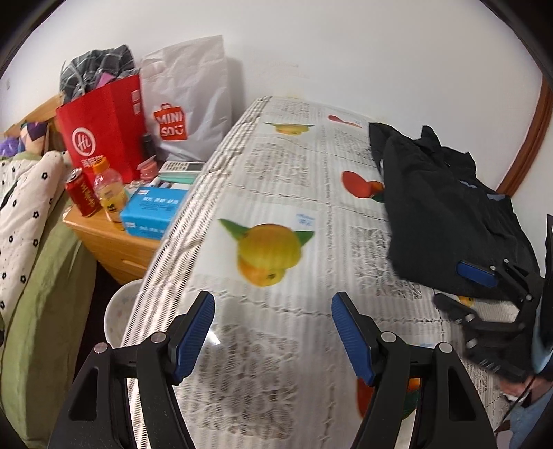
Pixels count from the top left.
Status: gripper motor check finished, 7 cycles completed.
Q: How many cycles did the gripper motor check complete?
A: The gripper motor check completed 7 cycles.
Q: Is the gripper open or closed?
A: It is open.
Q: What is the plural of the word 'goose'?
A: Geese
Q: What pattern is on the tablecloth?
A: It has a colourful fruit print with lines of script on a pale background.
Q: Does the camera see the blue tissue box at (151, 214) from a shorter distance than the white plastic bag at (193, 99)?
A: yep
Q: Estimate how far the spot at pixel (358, 147) lies from the white plastic bag at (193, 99) in the physical scene.
A: 0.360 m
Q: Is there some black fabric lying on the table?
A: Yes, there is.
